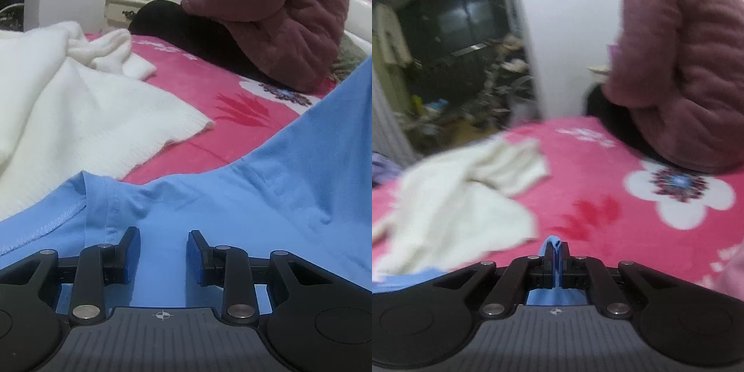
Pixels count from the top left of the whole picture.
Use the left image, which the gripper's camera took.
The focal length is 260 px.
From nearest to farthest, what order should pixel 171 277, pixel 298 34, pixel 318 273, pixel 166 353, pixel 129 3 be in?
pixel 166 353
pixel 318 273
pixel 171 277
pixel 298 34
pixel 129 3

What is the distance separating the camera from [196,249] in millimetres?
118

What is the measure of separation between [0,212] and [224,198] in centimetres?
14.8

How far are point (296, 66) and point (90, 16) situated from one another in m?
1.123

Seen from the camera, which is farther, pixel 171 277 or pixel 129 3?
pixel 129 3

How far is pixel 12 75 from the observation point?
18.3 cm

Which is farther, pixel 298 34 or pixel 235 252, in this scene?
pixel 298 34

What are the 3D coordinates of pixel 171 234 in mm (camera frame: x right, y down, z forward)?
(-8, 29, 155)

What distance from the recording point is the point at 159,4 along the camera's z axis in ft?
1.944

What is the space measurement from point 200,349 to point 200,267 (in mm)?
54

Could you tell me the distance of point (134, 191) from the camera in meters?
0.164

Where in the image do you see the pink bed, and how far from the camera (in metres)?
(198, 92), 0.371 metres

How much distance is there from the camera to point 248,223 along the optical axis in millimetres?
171

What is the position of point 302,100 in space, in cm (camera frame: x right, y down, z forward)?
(23.9, -16.8, 47.3)

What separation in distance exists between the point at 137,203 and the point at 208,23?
21.10 inches

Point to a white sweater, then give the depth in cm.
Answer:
(5, 112), 16.6 cm

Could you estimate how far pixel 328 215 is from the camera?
19.3 centimetres

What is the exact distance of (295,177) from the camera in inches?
8.10

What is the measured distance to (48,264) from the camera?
7.9cm

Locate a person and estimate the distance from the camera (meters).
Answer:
(278,7), 0.415 meters
